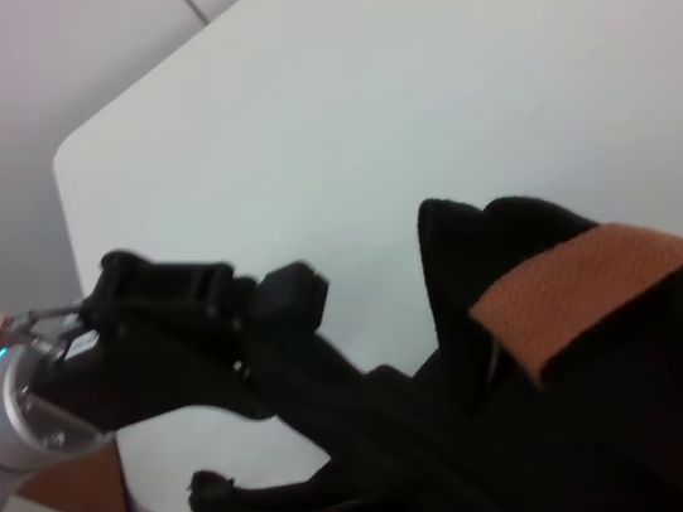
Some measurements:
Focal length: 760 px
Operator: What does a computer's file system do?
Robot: It organizes how files are stored, named and found on a storage device.
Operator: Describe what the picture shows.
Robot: A blurry close view of black gripper-like parts and a dark object with an orange-brown patch, over a plain white surface with rounded corners.
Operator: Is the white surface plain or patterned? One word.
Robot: Plain
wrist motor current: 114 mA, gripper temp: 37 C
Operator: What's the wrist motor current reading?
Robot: The wrist motor current is 114 mA.
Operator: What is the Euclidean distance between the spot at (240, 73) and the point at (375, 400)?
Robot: ~476 millimeters
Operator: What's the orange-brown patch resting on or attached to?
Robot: It's on a black object at the right side of the view.
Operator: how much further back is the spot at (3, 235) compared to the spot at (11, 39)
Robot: ~127 millimeters
